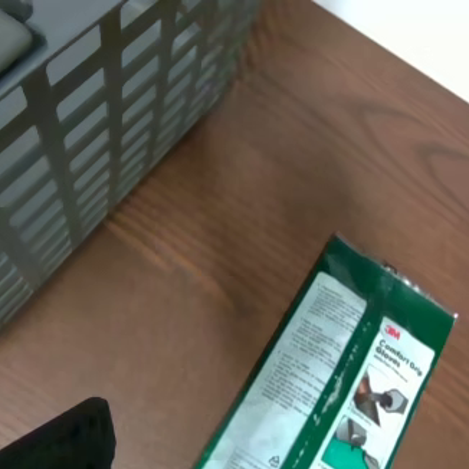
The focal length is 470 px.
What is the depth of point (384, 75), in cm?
52.5
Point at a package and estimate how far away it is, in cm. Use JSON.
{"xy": [295, 462], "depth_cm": 35.3}
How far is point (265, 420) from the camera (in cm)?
35.7
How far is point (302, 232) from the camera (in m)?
0.434
